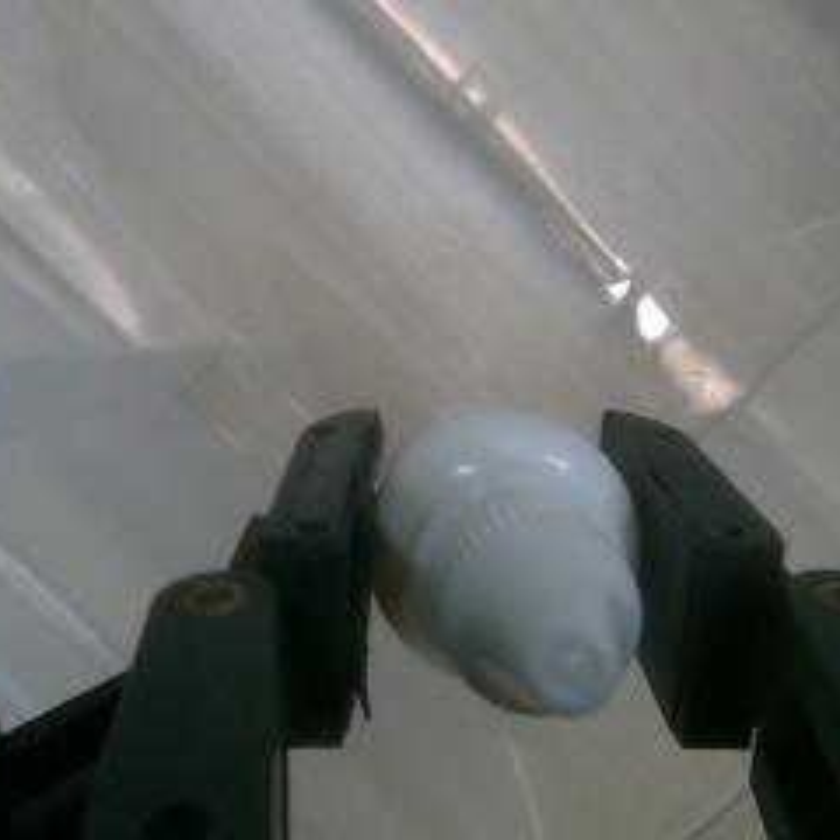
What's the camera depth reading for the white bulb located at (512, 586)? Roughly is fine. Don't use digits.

seven centimetres

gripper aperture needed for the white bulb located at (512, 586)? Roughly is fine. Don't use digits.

three centimetres

